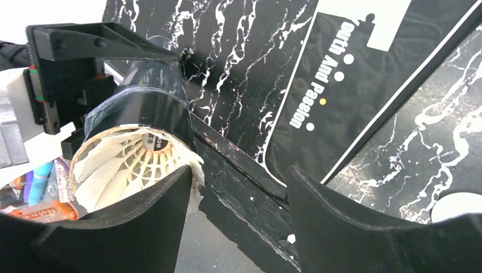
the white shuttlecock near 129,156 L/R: left
